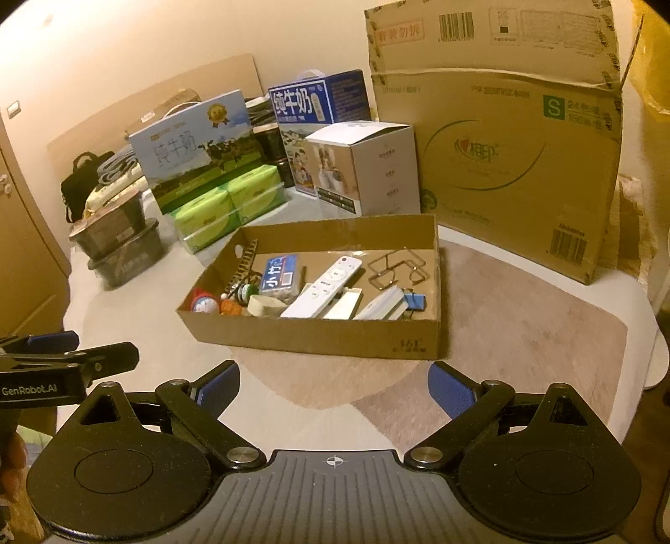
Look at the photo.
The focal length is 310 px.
(1) How far off is the surface at (461, 188) from the surface at (250, 227)?
[A] 360 mm
[B] 599 mm
Solution: A
(2) The surface at (373, 244) and the surface at (182, 59): how much farther off is the second one?
[A] 773 mm
[B] 1767 mm
[C] 1168 mm
Solution: A
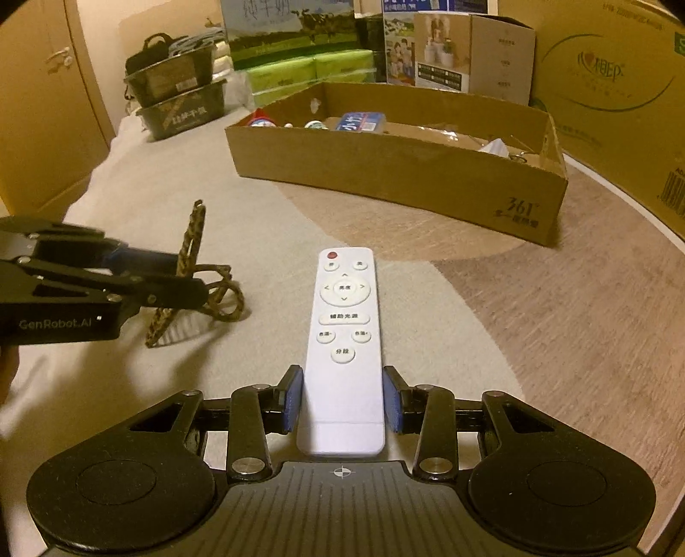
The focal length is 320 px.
(3) How far off is the surface at (608, 268) from the surface at (492, 212)?
[A] 58 mm
[B] 120 mm
[C] 28 mm
[D] 13 mm
Solution: B
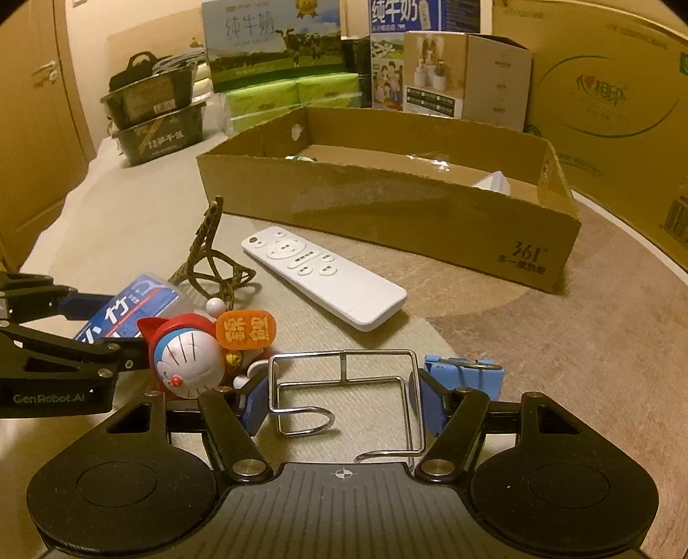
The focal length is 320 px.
(4) How far off is the surface at (430, 267) from the surface at (505, 430)?
[A] 480 mm
[B] 97 mm
[C] 282 mm
[D] 165 mm
Solution: D
